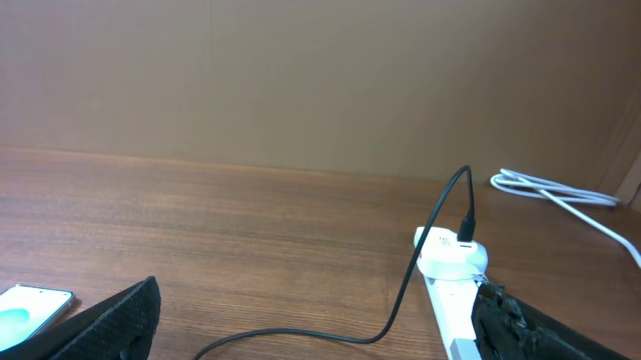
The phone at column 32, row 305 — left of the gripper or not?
yes
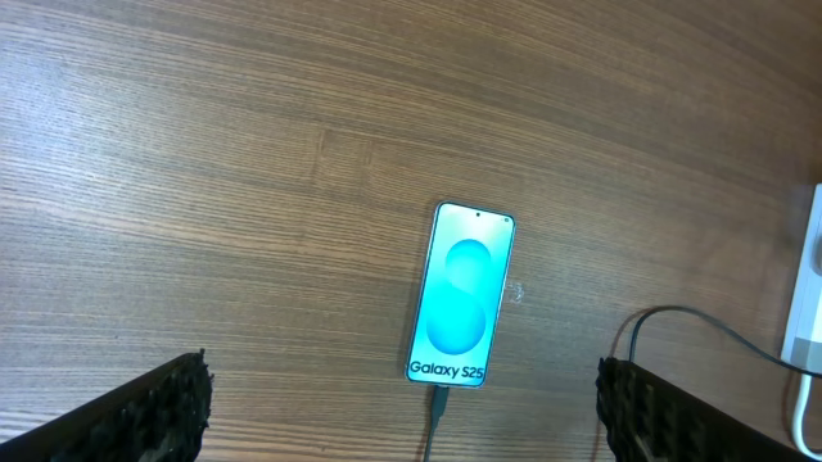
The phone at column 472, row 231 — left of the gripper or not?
no
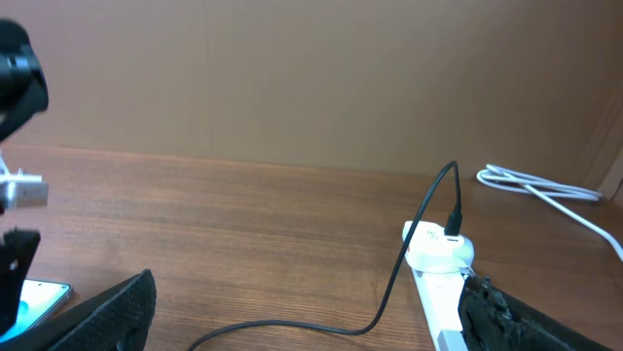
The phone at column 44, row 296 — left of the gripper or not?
yes
